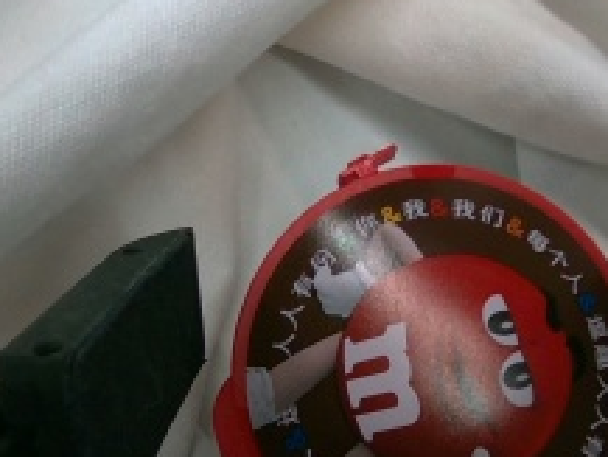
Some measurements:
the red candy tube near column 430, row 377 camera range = 0.09 m.
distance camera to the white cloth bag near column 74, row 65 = 0.11 m.
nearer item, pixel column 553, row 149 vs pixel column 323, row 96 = Pixel column 553, row 149.
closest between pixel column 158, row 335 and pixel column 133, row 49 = Pixel column 158, row 335.
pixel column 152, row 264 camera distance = 0.09 m.
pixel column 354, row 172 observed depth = 0.11 m.
